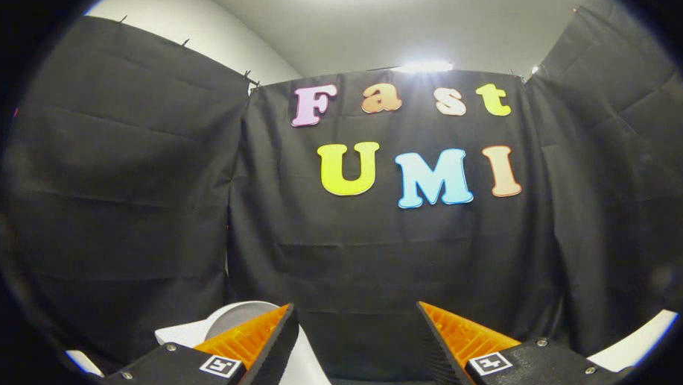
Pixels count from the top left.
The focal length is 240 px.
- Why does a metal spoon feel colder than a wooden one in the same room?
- Metal conducts heat away from your hand faster than wood does.
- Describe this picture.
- A gripper with two orange fingertips faces black fabric hangings decorated with colourful letters, with a rounded white object at the lower left.
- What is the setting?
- An indoor area enclosed by dark curtains
- What is the depth value of the surface at (449,146)? Reply in plain English.
- The surface at (449,146) has a depth from the camera of 1136mm.
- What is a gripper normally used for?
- It is used to grasp, hold and move objects.
